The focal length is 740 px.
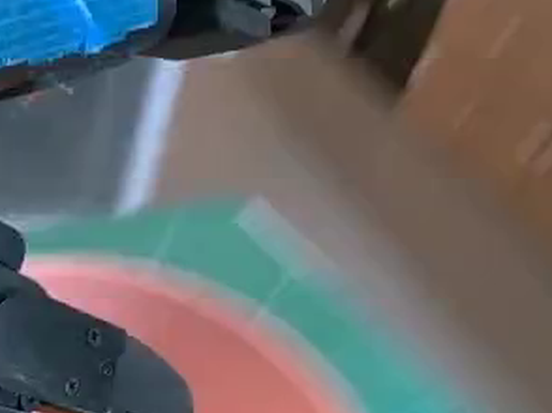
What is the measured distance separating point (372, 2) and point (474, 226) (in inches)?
47.28

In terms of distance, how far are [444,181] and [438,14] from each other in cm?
66.5

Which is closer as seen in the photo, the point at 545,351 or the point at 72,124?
the point at 72,124

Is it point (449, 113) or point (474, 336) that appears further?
point (449, 113)

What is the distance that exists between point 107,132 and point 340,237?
84.7 centimetres

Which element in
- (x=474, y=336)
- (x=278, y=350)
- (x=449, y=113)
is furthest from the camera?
(x=449, y=113)

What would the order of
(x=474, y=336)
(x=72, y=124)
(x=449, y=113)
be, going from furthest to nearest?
(x=449, y=113) → (x=474, y=336) → (x=72, y=124)

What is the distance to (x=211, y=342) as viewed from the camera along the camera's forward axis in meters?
0.32

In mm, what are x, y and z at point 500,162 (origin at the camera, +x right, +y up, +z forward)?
(733, 143, 2564)

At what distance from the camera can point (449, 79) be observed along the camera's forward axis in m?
2.78

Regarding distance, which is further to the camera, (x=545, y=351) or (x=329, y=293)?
(x=545, y=351)

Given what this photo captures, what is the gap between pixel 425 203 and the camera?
8.104 feet

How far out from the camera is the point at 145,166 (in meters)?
1.53

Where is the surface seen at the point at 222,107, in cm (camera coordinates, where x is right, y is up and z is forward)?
(-19.1, 34.2, 258.4)

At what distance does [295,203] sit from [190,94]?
2.197ft

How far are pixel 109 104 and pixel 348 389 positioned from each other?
1083 mm

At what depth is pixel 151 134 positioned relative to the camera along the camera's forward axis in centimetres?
149.3

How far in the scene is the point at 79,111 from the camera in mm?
1414

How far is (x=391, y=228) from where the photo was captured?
2.24 meters

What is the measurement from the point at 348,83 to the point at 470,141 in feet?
2.44

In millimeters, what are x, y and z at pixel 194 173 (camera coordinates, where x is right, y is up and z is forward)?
(-236, 93, 2105)

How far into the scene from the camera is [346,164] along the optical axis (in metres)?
2.53

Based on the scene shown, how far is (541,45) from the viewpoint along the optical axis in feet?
8.12
